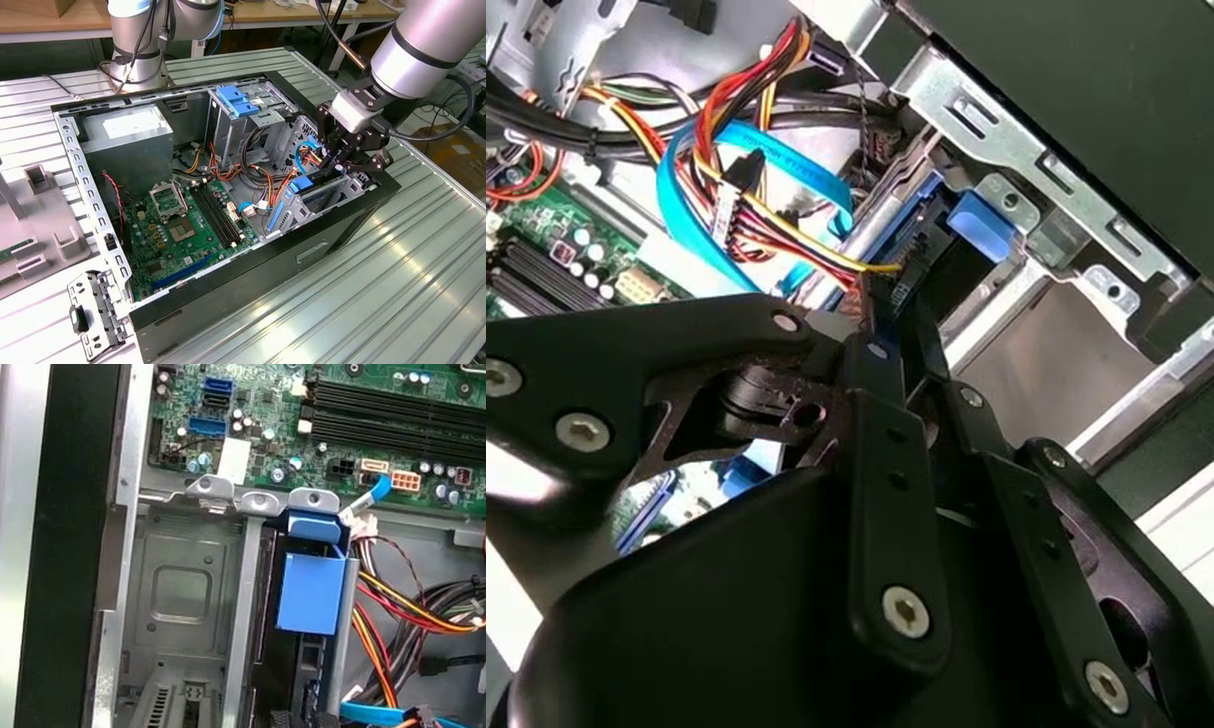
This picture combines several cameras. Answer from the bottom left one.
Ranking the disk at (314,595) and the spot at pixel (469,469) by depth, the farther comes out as the spot at pixel (469,469).
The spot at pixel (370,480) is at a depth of 28.3cm.
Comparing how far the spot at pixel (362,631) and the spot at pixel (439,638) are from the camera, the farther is the spot at pixel (439,638).
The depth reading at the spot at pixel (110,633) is 14.7cm.
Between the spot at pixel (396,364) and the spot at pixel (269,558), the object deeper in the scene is the spot at pixel (396,364).
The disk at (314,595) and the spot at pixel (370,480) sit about 14.7cm from each other.
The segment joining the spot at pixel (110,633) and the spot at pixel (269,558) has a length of 5.7cm.
